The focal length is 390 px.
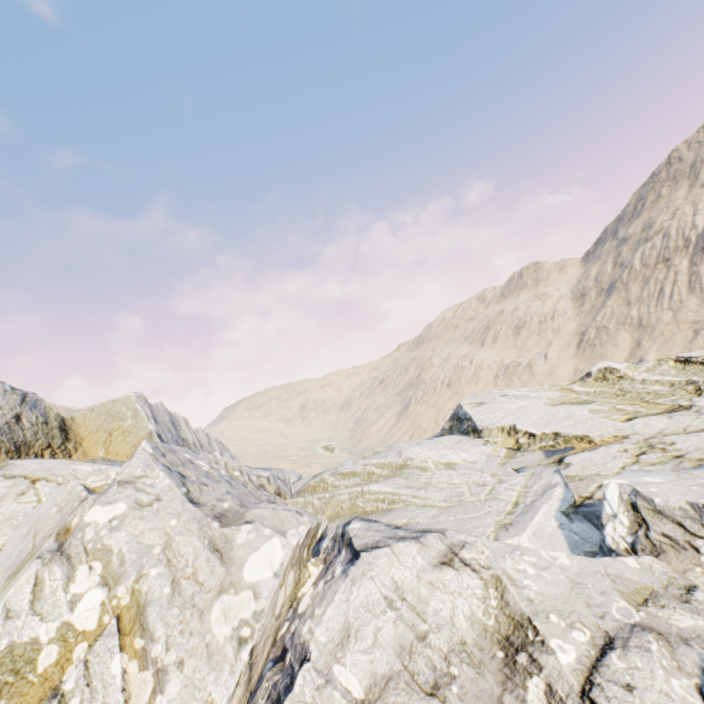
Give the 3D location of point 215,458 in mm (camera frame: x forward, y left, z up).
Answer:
(12838, 4651, -3658)

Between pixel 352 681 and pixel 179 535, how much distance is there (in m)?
3.64

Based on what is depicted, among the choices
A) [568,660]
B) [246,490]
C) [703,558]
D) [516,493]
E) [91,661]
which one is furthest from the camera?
[516,493]

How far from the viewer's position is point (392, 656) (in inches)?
196

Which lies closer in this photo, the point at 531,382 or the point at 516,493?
the point at 516,493

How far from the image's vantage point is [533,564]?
5769 millimetres

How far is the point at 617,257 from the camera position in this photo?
70.9 meters

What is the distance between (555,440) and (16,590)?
1376cm

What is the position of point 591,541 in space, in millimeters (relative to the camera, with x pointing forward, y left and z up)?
(8671, -5349, -4283)

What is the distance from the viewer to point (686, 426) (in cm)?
1105

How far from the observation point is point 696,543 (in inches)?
231

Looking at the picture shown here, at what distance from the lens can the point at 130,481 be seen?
766 centimetres

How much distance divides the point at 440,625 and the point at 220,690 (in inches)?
117

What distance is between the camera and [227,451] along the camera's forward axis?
2819 centimetres

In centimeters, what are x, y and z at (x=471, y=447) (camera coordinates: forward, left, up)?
(1421, -439, -357)

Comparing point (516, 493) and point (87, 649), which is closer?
point (87, 649)

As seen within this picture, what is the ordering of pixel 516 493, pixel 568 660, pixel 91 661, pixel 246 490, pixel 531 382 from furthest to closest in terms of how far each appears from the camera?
pixel 531 382, pixel 516 493, pixel 246 490, pixel 91 661, pixel 568 660

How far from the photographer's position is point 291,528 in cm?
683

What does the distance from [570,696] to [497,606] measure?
118 centimetres

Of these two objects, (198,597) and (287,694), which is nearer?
(287,694)

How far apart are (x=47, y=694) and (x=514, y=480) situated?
35.8 ft

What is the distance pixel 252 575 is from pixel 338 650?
165 centimetres

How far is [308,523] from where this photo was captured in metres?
7.27
